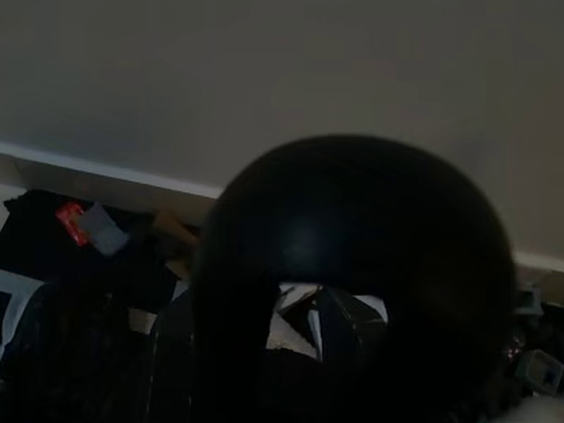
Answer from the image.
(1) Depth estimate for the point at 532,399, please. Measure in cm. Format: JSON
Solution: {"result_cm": 70.1}
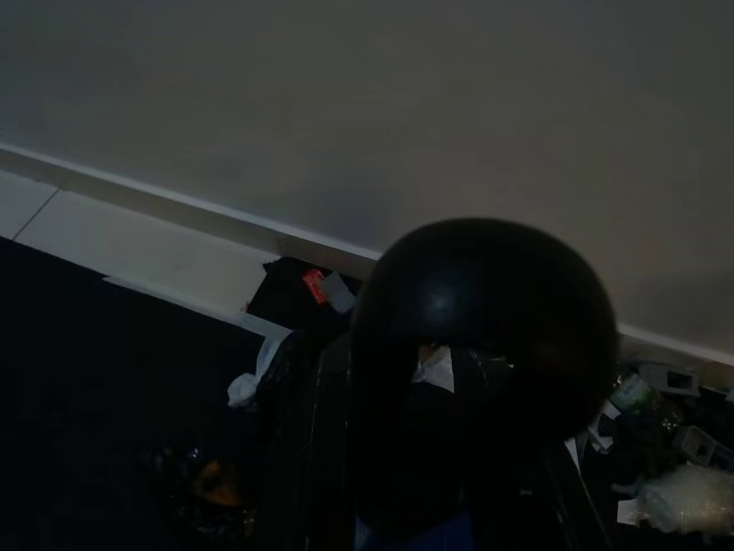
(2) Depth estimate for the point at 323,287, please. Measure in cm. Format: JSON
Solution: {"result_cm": 82.8}
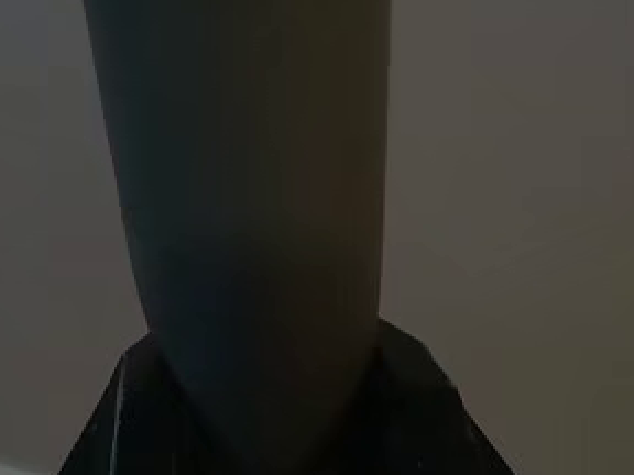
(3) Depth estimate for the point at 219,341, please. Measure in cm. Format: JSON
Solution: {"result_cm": 7.6}
